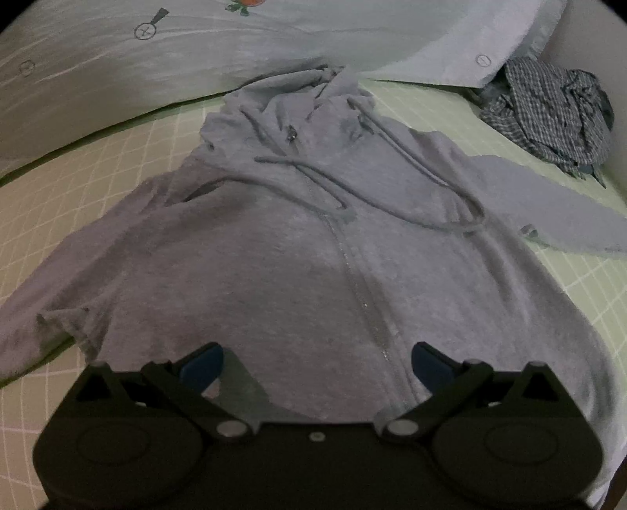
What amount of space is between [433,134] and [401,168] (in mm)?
91

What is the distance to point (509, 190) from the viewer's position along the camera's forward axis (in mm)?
288

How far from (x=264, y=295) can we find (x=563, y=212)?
0.39 metres

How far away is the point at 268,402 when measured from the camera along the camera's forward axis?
5.71 inches

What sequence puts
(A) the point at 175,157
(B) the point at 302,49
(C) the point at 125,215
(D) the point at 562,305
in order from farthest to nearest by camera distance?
(B) the point at 302,49 → (A) the point at 175,157 → (C) the point at 125,215 → (D) the point at 562,305

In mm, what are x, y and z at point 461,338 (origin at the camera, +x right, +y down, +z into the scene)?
(94, 44, 171)

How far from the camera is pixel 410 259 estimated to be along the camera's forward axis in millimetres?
204

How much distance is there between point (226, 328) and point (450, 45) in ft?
1.94

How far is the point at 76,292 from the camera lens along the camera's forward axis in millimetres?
173

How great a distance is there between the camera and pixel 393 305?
0.18 m

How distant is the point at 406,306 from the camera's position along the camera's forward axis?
183 mm

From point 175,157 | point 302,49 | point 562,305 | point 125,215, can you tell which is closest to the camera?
point 562,305

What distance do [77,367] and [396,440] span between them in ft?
0.68

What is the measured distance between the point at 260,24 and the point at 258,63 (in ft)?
0.22

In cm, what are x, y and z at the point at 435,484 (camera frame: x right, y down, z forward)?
(2.0, 3.7, 3.7)

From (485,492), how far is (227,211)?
22.3 centimetres

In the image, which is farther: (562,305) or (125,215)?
(125,215)

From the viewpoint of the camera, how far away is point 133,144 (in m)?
0.30

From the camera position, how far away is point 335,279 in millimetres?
191

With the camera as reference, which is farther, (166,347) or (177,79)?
(177,79)

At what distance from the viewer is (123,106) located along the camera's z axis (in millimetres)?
298

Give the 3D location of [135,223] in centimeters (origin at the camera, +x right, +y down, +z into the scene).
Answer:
(-15.5, -4.0, 20.9)

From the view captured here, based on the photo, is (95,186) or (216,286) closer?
(216,286)
